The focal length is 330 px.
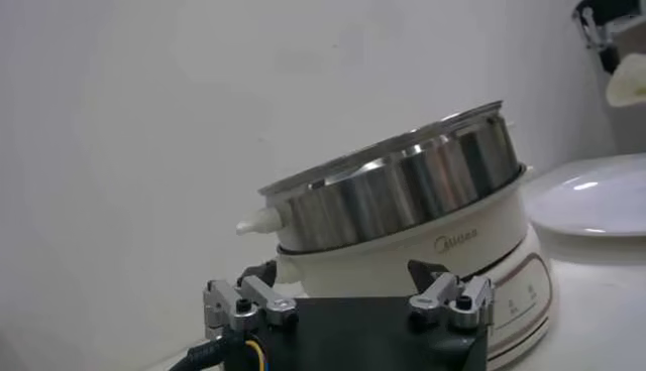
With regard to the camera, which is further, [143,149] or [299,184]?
[143,149]

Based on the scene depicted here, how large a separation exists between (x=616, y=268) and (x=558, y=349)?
0.503 feet

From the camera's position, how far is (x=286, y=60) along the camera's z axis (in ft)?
2.241

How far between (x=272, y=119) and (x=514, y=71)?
0.633 m

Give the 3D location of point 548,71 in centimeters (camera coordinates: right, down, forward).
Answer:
(58.9, -31.1, 86.9)

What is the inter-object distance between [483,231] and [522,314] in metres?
0.075

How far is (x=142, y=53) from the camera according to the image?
61.0 centimetres

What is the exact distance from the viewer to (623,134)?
37.30 inches

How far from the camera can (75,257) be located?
0.590m

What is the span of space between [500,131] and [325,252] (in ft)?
0.622

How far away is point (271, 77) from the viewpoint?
676 millimetres

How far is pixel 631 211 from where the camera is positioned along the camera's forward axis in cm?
46.9

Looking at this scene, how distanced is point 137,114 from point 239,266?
0.348m

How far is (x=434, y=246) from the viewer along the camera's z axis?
0.861 ft

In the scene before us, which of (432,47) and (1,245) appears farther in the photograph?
(432,47)

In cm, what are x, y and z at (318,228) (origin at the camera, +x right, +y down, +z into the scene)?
(-0.7, 3.6, 29.9)

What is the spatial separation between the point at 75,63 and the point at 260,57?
12.89 inches

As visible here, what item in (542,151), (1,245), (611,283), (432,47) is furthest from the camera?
(542,151)

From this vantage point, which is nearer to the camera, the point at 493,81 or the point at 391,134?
the point at 391,134

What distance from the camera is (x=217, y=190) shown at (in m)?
0.654

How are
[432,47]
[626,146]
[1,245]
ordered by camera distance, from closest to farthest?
[1,245], [432,47], [626,146]

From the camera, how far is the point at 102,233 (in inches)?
23.66

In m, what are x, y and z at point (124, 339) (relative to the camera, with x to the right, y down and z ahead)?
(-0.379, 0.283, 0.617)
